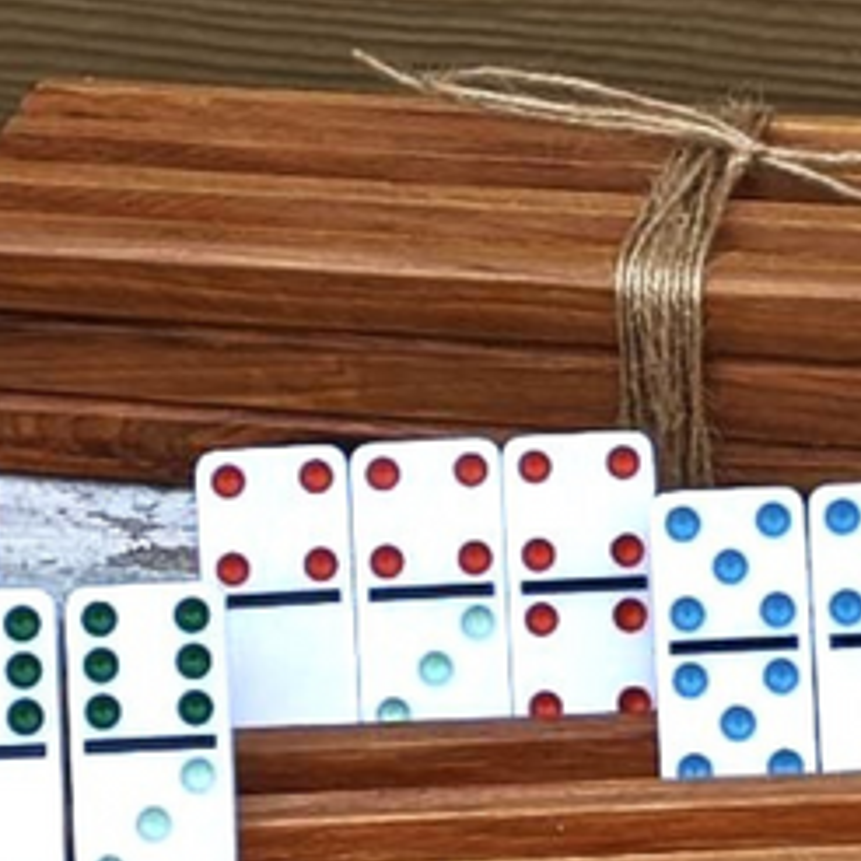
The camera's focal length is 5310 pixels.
1. Give me the direct distance from the domino seen at [148, 733] to the domino with blue dot seen at [733, 635].
a: 22.1 centimetres
b: 14.4 centimetres
c: 9.4 centimetres
d: 6.1 centimetres
c
2. Give me the direct distance from the spot at pixel [516, 334] to the spot at pixel [264, 113].
a: 9.2 centimetres
b: 5.4 centimetres
c: 3.2 centimetres
d: 15.5 centimetres
a
3. Give me the direct distance from the spot at pixel [467, 838] to the spot at pixel [383, 414].
a: 3.8 centimetres
b: 6.7 centimetres
c: 2.2 centimetres
d: 11.5 centimetres
d
4. For this image, determine the depth of the domino with blue dot seen at [733, 635].
a: 126.2 centimetres
b: 189.1 centimetres
c: 84.3 centimetres
d: 283.2 centimetres
c
5. Tell which is farther away: the spot at pixel [264, 113] or the domino seen at [148, 733].
a: the domino seen at [148, 733]
b: the spot at pixel [264, 113]
b
6. What distance is the spot at pixel [383, 414] from the camera at?
a: 199.2 centimetres
b: 92.5 centimetres
b
7. Need depth of the spot at pixel [467, 838] from the camera.
a: 58.4 centimetres
b: 83.3 centimetres
b
